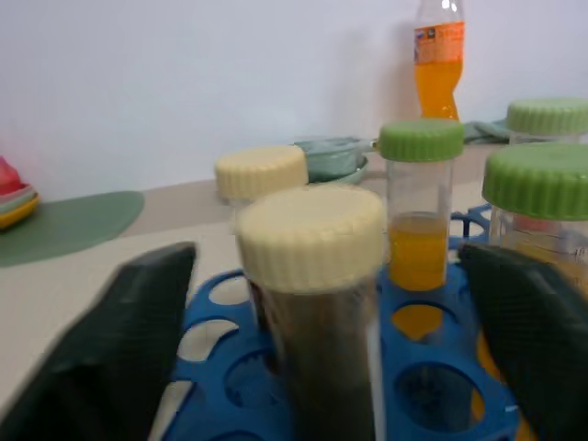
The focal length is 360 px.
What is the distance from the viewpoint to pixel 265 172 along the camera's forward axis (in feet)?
0.399

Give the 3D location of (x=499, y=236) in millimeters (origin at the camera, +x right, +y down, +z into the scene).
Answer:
(58, 4, 101)

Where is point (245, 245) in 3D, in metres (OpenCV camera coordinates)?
(-0.009, 0.004, 0.066)

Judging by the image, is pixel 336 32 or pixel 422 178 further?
pixel 336 32

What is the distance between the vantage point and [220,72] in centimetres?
50.9

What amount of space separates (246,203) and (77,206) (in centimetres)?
48.0

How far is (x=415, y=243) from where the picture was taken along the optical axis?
164 mm

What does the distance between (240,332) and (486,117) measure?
0.581m

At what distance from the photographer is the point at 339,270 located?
0.064m

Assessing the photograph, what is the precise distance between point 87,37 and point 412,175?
1.670 feet

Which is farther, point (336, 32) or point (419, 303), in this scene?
point (336, 32)

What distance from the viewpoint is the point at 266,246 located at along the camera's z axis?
63 millimetres

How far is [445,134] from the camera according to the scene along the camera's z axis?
13.6cm

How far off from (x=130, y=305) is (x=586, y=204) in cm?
9.9

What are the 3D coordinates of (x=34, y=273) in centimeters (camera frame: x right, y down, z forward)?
(-24.4, 4.9, 33.8)

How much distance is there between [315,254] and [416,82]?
0.502 meters

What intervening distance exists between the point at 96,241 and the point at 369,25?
1.503ft

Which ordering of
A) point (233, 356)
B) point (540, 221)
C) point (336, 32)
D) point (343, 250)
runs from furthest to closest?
point (336, 32), point (233, 356), point (540, 221), point (343, 250)

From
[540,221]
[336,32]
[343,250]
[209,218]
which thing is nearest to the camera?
[343,250]

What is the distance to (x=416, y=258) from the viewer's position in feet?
0.545

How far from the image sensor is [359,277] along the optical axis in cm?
6.8

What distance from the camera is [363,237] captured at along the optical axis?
65 mm

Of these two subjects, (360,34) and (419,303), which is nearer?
(419,303)
